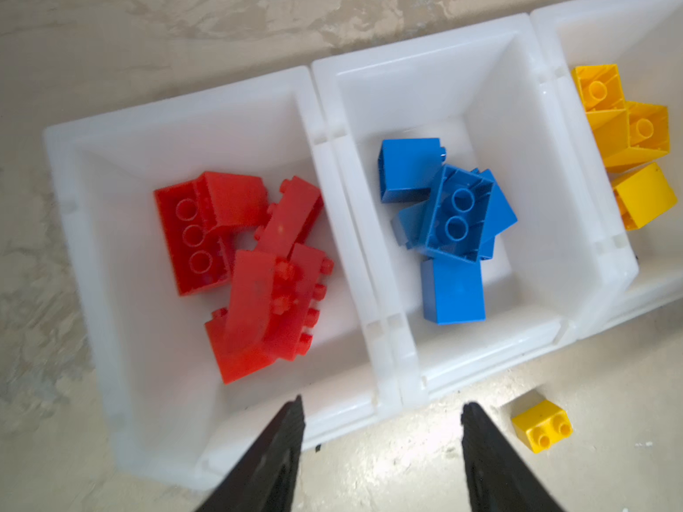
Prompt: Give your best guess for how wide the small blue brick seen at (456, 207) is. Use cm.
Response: 3.4 cm.

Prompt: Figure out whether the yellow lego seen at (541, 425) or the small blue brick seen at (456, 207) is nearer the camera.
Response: The small blue brick.

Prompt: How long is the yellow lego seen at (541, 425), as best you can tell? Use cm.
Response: 3.5 cm.

